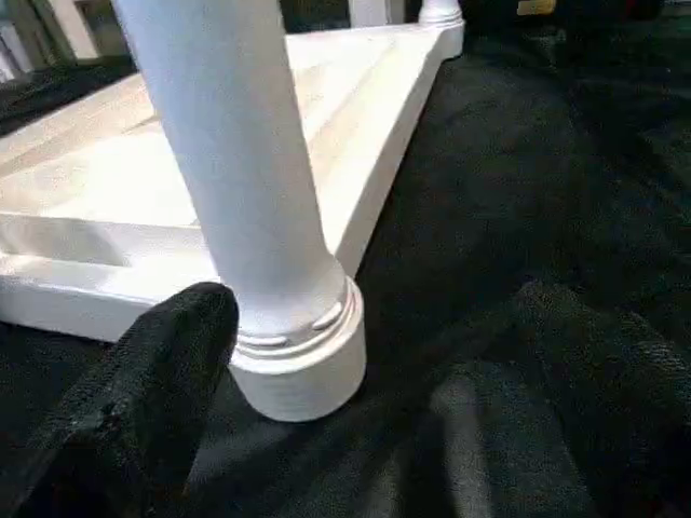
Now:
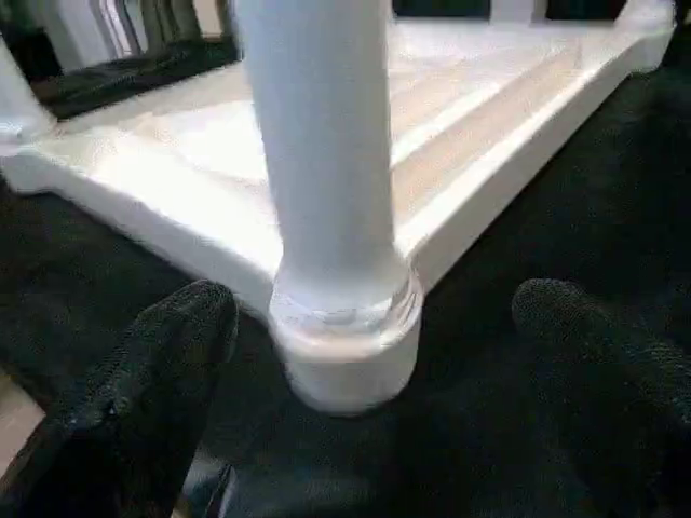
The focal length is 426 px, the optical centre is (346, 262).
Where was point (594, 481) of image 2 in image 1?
on the gripper
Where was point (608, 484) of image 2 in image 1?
on the gripper
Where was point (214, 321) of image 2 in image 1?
on the gripper
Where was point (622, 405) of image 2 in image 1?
on the gripper
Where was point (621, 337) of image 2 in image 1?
on the gripper
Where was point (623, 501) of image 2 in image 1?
on the gripper
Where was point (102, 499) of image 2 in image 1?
on the gripper
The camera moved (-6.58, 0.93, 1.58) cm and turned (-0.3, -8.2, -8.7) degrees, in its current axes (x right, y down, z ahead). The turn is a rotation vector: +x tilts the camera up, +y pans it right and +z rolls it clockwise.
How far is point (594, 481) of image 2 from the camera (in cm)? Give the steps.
Same point in image 1: it moves with the camera, so can't triangulate
Depth by eye ≈ 7.1 cm
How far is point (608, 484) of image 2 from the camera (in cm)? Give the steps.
Same point in image 1: it moves with the camera, so can't triangulate
Depth by eye ≈ 6.8 cm
